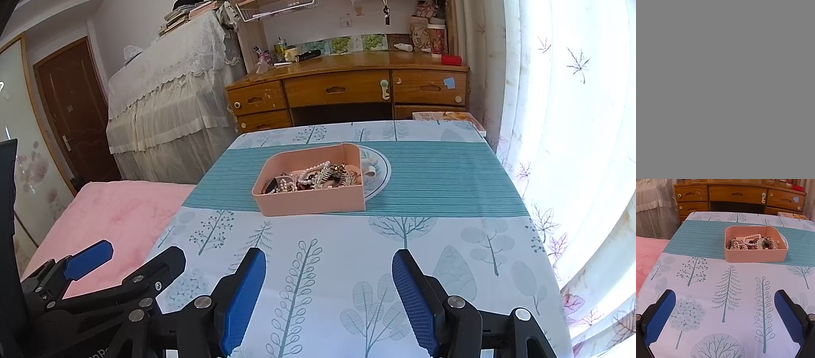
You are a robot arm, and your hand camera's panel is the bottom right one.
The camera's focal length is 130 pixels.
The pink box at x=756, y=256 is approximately 188 mm in width.
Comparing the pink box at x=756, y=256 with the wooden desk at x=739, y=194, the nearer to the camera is the pink box.
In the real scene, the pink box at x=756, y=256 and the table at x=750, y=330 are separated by 196 mm, point to point.
